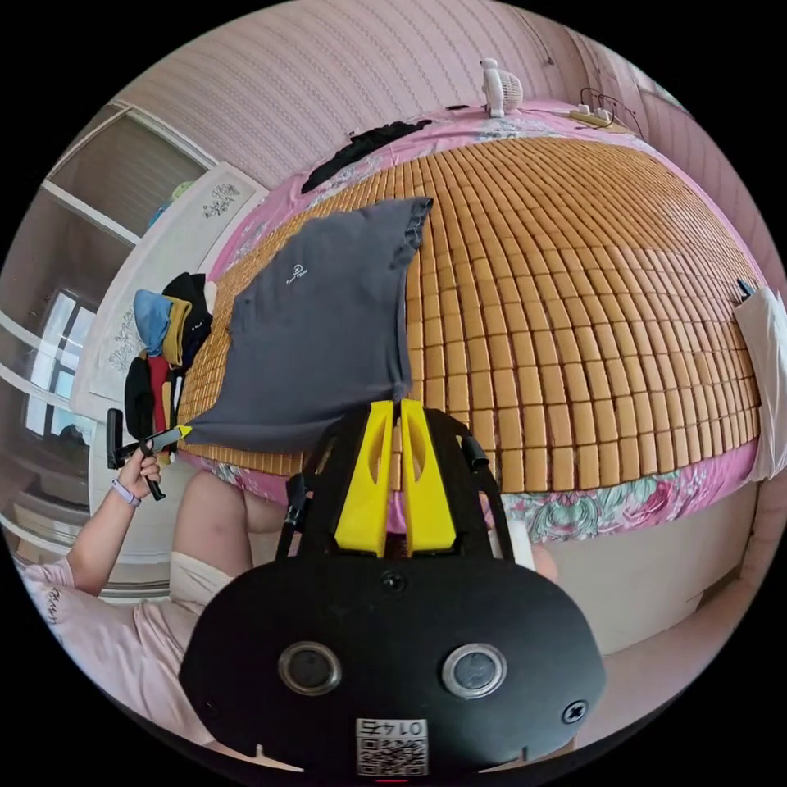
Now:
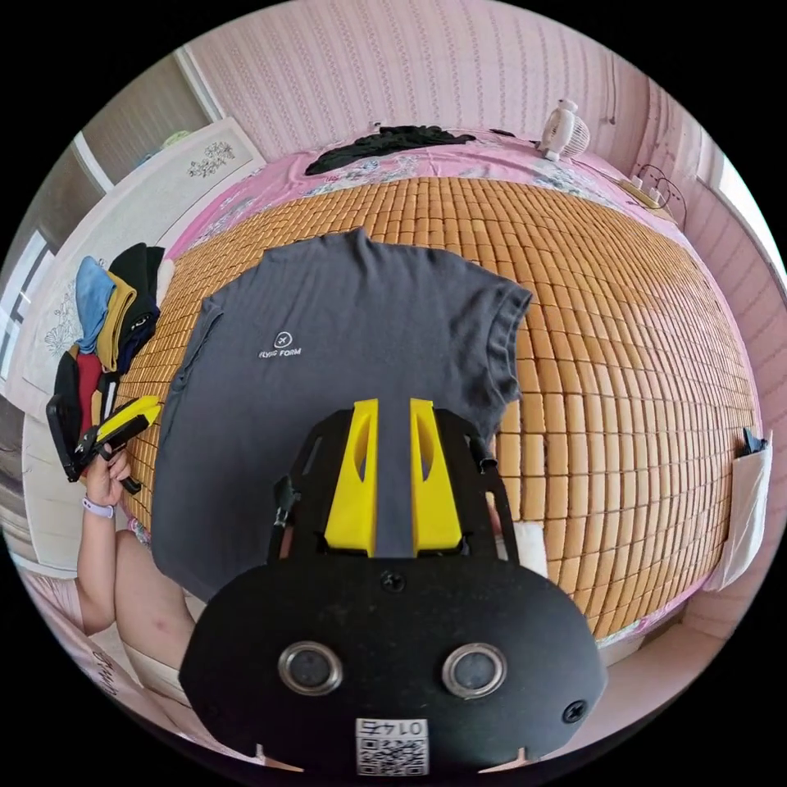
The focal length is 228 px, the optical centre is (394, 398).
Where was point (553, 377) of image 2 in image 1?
[463, 254]
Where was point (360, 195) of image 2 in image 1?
[342, 198]
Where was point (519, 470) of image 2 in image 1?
[438, 311]
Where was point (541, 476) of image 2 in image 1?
[456, 312]
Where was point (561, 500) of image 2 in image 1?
[477, 324]
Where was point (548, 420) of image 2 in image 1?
[459, 279]
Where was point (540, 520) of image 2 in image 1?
[461, 341]
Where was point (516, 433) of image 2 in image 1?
[435, 292]
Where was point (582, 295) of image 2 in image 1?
[497, 202]
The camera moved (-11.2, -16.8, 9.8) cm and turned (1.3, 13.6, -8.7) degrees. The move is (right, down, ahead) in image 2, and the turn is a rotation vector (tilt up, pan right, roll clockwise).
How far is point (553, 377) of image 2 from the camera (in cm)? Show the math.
Same point in image 1: (463, 254)
Lens distortion: too large to triangulate
Depth ≈ 21.2 cm
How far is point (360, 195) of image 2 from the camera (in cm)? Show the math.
Same point in image 1: (342, 198)
Lens distortion: too large to triangulate
Depth ≈ 42.6 cm
